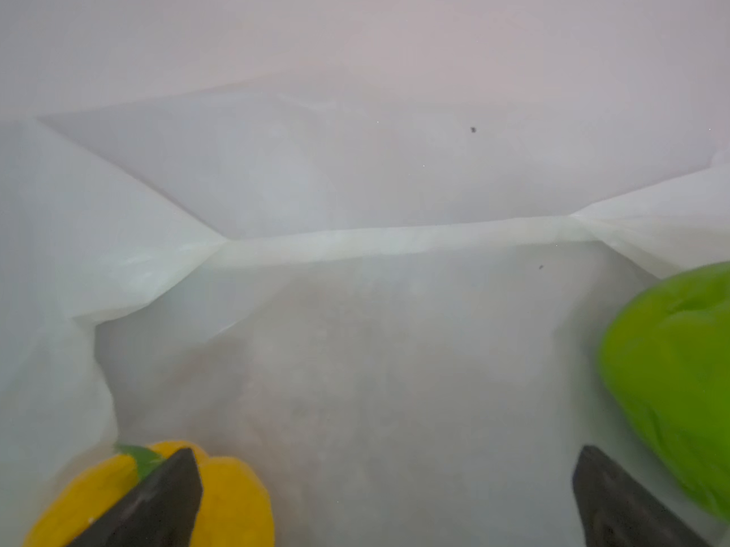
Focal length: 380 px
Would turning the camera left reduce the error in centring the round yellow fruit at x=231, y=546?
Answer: Yes
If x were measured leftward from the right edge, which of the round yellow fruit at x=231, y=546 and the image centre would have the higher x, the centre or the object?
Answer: The object
